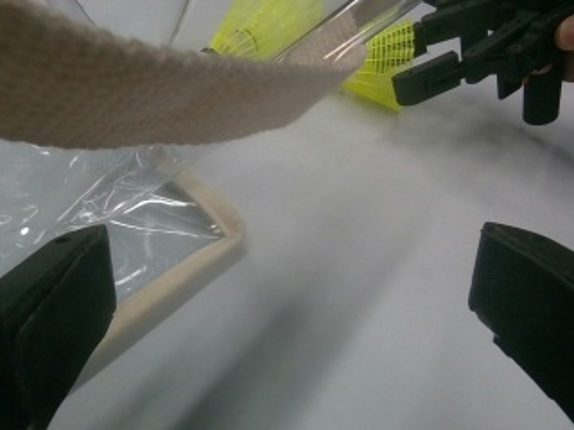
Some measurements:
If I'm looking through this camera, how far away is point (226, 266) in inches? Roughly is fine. 7
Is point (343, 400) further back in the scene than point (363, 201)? no
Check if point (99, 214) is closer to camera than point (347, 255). yes
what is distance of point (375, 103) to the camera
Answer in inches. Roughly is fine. 12
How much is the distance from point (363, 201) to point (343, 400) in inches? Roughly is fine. 4
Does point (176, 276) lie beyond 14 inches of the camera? no
